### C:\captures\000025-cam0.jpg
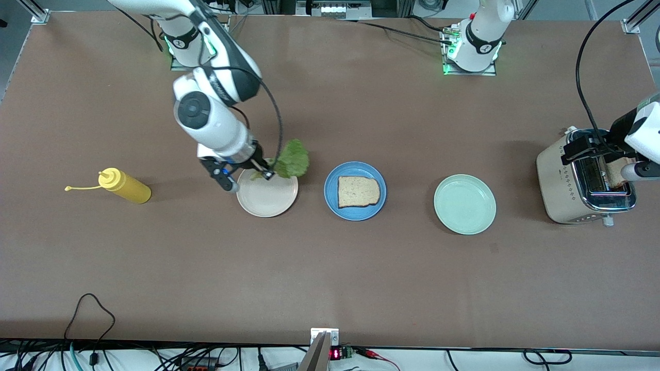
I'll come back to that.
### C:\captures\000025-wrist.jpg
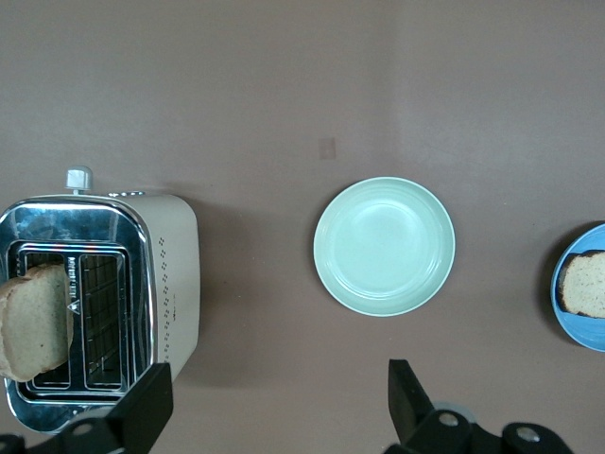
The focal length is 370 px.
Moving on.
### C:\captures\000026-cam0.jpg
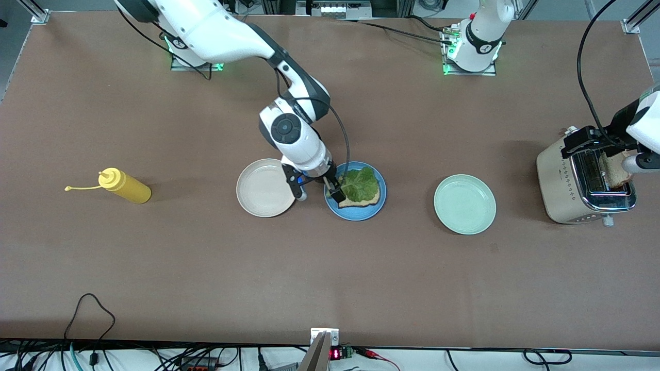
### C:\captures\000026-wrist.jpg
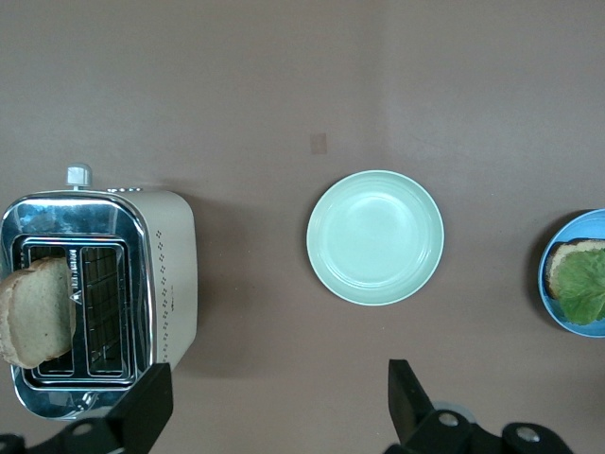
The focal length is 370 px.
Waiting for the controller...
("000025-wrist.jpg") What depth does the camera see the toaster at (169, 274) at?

I'd say 40.2 cm.

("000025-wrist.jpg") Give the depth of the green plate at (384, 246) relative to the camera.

I'd estimate 52.9 cm.

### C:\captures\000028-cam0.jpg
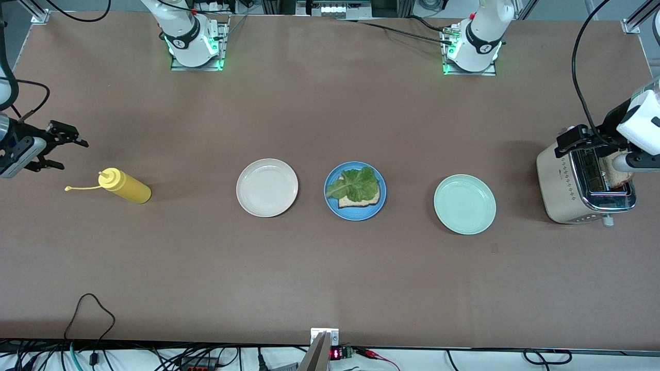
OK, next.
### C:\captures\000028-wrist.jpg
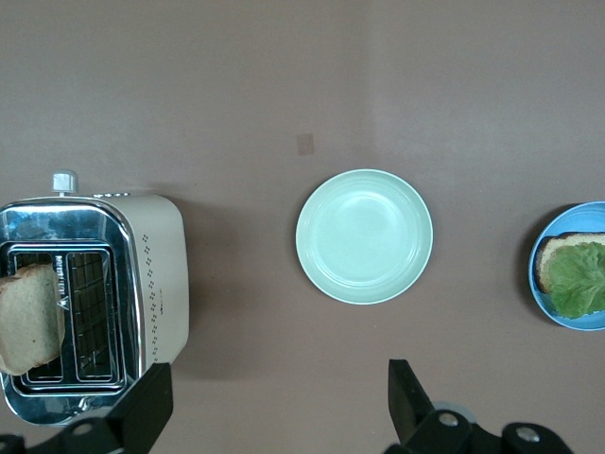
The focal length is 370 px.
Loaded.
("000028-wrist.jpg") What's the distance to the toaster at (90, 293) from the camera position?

Roughly 40.8 cm from the viewpoint.

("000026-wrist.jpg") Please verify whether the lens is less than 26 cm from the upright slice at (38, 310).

no

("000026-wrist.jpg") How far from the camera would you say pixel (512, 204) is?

I'd say 54.9 cm.

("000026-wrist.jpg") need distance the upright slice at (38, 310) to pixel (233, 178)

Best guess: 28.5 cm.

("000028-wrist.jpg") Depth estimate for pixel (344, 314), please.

It's about 56.8 cm away.

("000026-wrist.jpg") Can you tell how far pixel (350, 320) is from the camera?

Pixel (350, 320) sits about 56.8 cm away.

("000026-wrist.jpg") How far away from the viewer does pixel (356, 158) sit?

The depth is 53.7 cm.

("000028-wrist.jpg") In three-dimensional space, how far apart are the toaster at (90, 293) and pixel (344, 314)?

Somewhere around 34.7 cm.

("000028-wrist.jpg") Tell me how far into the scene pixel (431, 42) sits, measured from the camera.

51.9 cm, roughly.

